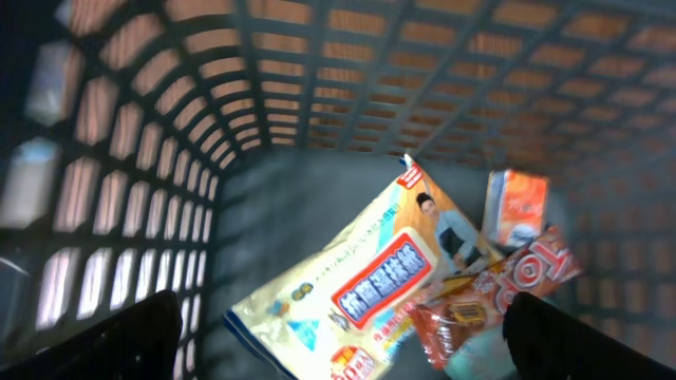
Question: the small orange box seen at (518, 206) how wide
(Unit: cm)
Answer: 6.0

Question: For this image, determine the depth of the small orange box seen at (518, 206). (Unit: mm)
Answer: 336

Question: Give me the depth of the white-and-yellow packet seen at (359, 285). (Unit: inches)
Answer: 11.1

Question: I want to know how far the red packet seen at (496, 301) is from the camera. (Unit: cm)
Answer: 30.7

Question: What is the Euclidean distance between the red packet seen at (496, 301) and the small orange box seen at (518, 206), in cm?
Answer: 9.5

